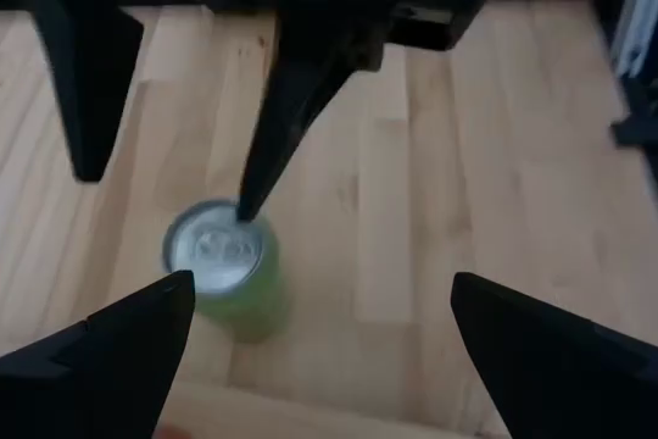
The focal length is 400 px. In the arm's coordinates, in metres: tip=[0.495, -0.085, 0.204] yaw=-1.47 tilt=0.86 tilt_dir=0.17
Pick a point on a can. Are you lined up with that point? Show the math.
Can: at (219, 248)
Going straight down, the gripper lands at: (329, 385)
Error right in the picture ≈ -0.052 m
Error up in the picture ≈ 0.049 m
Picture right, in the arm's axes = (cos(yaw), sin(yaw)) = (cos(-1.47), sin(-1.47)) = (0.101, -0.995)
Picture up, in the arm's axes = (-sin(yaw), cos(yaw)) = (0.995, 0.101)
Move = error right · picture right + error up · picture up = -0.052 · (0.101, -0.995) + 0.049 · (0.995, 0.101) = (0.044, 0.057) m
Goal = tip + move = (0.495, -0.085) + (0.044, 0.057) = (0.539, -0.028) m
Distance to move = √(0.044² + 0.057²) = 0.072 m
Lined up (within 0.02 m)? 0.072 ≥ 0.02, so no
